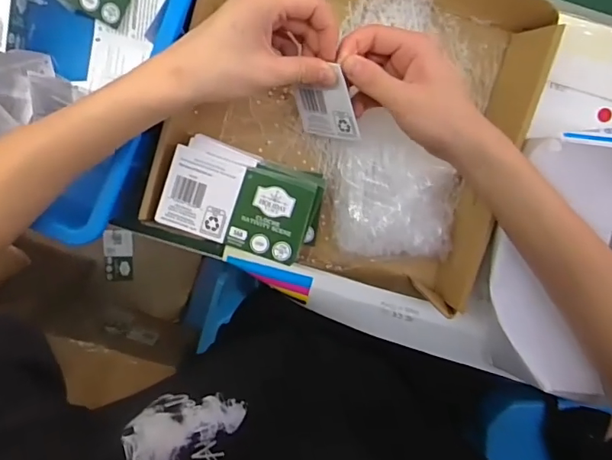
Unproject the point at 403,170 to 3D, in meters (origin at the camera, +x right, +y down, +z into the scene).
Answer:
(0.090, -0.055, 0.456)

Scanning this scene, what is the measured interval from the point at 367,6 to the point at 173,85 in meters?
0.21

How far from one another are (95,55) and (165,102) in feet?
0.57

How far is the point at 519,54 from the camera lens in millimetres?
450

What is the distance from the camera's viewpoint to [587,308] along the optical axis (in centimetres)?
37.7

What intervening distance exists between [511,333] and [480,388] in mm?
368

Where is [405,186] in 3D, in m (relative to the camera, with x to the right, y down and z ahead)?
(0.093, -0.040, 0.458)

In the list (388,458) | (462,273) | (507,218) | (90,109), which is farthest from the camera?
(388,458)

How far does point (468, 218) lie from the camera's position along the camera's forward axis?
1.467 feet

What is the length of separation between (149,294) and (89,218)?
0.86 metres

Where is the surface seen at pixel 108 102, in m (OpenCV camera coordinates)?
(-0.139, -0.090, 0.347)

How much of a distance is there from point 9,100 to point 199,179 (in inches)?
8.16

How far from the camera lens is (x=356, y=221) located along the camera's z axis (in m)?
0.46

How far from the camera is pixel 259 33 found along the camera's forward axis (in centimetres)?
35.0

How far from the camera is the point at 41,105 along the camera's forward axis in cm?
42.7

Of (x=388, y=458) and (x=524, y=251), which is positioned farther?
(x=388, y=458)

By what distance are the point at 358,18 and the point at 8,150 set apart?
0.32m

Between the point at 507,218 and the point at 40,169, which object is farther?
the point at 507,218

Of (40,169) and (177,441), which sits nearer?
(177,441)

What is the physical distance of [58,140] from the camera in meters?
0.35

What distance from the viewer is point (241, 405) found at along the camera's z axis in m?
0.36

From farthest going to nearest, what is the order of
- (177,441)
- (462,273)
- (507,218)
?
1. (462,273)
2. (507,218)
3. (177,441)

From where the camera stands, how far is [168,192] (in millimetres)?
431
